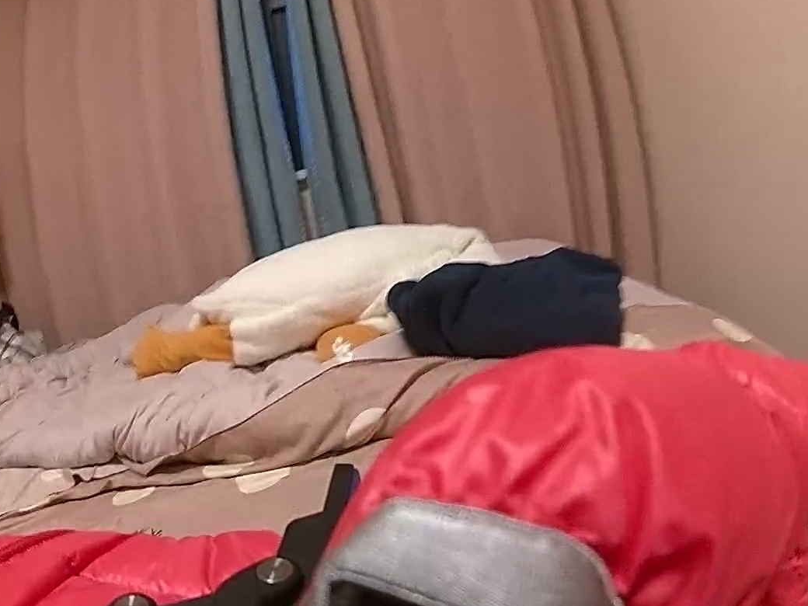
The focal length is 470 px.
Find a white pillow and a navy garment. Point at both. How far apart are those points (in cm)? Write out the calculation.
White pillow: at (280, 303), depth ≈ 74.4 cm
Navy garment: at (560, 299), depth ≈ 58.7 cm
Offset across the image ≈ 40.1 cm
Depth offset = 74.4 − 58.7 = 15.7 cm
Straight-line distance = √(offset across the image² + depth offset²) = √(40.1² + 15.7²) = 43.1 cm
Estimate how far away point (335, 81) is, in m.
1.137
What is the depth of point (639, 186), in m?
1.272
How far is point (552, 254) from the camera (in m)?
0.655
